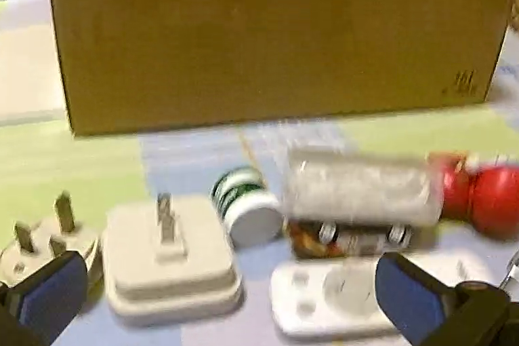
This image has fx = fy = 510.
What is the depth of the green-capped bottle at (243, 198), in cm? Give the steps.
True size: about 4.3 cm
Endpoints: (230, 170), (265, 242)
Size in the image = sqrt((265 - 230)^2 + (242 - 170)^2) = 80 px
Distance from the camera = focal length * true size / size in the image = 510 * 4.3 / 80 = 27.4 cm
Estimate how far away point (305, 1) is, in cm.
30.8
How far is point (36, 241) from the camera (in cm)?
23.8
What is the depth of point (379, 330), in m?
0.215
